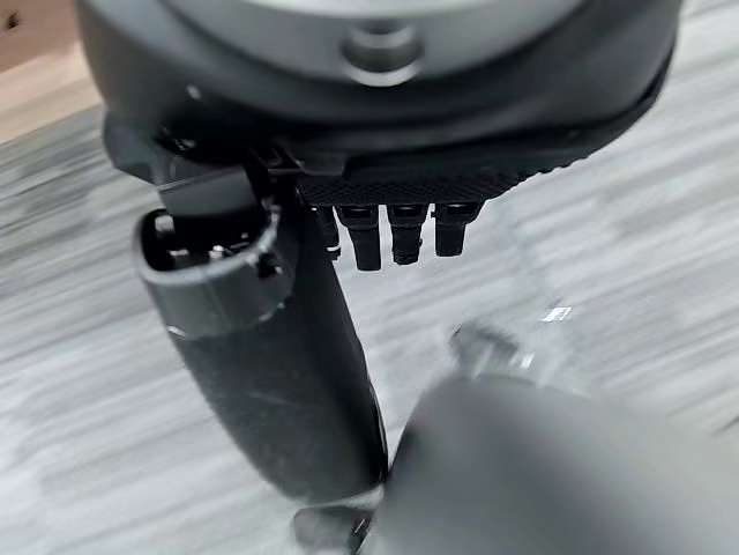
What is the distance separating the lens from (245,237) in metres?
0.063

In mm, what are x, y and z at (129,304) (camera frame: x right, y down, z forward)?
(-436, 28, 644)

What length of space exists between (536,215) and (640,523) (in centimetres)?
57.9

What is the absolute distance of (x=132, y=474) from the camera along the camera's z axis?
1.908 ft

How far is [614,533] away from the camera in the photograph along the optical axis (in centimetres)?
12.1

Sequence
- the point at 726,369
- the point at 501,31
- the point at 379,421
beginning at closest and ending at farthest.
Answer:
the point at 501,31 → the point at 379,421 → the point at 726,369

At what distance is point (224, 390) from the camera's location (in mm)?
66

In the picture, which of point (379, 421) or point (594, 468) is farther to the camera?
point (594, 468)

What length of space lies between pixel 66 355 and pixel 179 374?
0.228m

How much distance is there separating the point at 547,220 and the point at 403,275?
0.895 feet

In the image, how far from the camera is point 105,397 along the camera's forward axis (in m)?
0.613

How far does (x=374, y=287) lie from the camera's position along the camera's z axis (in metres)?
0.616

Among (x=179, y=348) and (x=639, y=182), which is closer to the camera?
(x=179, y=348)

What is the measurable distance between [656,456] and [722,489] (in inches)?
1.02

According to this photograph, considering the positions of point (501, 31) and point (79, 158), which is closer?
point (501, 31)

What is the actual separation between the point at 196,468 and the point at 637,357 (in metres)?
0.735

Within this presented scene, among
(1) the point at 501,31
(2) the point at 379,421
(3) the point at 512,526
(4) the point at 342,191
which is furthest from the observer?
(3) the point at 512,526

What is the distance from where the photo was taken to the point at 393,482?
0.099 meters

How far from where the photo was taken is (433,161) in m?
0.063

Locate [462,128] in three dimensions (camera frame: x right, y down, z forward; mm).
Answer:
(15, -25, 55)

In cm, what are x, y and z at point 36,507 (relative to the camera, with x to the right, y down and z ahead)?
(-56.8, 37.3, 58.9)

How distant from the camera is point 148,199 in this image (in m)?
0.685

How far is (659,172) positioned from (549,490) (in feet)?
2.347
